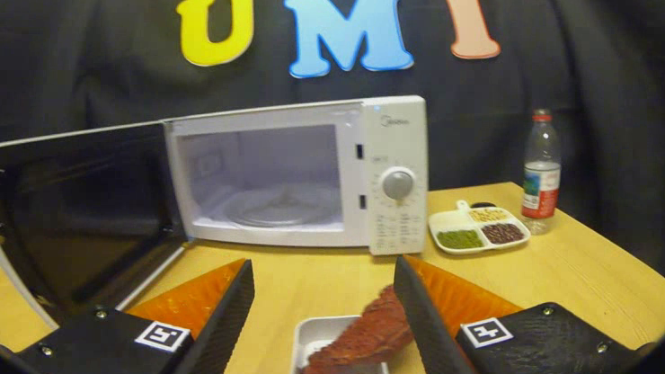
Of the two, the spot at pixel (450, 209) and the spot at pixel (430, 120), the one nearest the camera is the spot at pixel (450, 209).
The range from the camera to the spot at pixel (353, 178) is 35.6 cm.
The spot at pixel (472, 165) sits 73.9 cm from the camera.
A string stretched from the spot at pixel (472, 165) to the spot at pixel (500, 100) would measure 22.7 cm.
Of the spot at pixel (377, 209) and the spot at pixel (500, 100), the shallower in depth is the spot at pixel (377, 209).
